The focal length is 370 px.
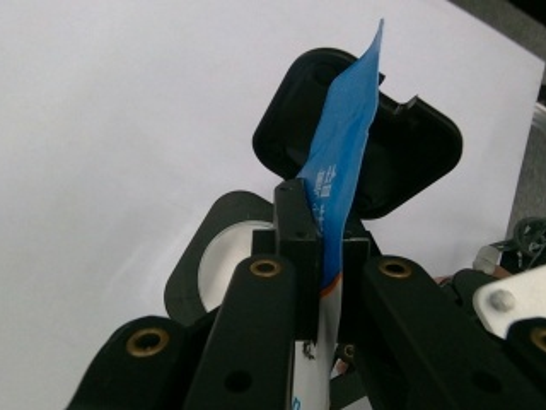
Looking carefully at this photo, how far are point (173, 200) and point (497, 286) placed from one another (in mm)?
207

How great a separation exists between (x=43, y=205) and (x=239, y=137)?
0.14 m

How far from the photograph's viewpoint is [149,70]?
0.910 feet

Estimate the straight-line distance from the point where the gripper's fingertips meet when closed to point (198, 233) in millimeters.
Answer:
80

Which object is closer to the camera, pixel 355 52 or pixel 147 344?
pixel 147 344

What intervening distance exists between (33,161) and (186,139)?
102 mm

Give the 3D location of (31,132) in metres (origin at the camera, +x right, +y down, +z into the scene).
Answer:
(-0.162, -0.049, 0.246)

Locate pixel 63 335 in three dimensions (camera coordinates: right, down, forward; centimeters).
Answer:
(-12.7, 7.9, 22.2)

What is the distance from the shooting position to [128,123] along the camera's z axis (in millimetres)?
264

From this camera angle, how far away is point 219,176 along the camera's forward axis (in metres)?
0.27

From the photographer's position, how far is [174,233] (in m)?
0.25

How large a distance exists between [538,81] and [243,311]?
44.6 centimetres

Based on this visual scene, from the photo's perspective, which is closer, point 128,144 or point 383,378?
point 383,378

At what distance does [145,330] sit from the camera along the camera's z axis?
0.200 ft

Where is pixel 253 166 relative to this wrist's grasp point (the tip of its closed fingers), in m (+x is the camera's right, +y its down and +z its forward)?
(-0.024, -0.031, 0.168)

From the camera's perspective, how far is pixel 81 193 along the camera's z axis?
0.801 ft

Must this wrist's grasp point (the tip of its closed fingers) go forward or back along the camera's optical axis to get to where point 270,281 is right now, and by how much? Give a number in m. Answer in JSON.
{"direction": "back", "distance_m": 0.040}

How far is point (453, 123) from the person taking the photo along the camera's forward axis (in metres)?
0.13

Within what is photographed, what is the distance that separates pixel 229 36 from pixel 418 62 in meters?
0.18

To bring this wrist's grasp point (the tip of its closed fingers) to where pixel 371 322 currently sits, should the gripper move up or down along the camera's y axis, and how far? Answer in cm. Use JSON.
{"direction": "down", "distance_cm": 2.2}

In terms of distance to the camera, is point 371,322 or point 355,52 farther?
point 355,52

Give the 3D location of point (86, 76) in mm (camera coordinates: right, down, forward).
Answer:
(-135, -93, 264)

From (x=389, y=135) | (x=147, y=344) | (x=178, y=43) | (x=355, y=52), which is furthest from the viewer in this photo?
(x=355, y=52)

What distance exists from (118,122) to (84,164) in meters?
0.04

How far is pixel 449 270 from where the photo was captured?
30.2 cm

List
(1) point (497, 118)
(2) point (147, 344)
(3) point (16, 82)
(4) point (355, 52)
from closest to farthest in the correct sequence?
1. (2) point (147, 344)
2. (3) point (16, 82)
3. (4) point (355, 52)
4. (1) point (497, 118)

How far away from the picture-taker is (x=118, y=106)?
0.27 metres
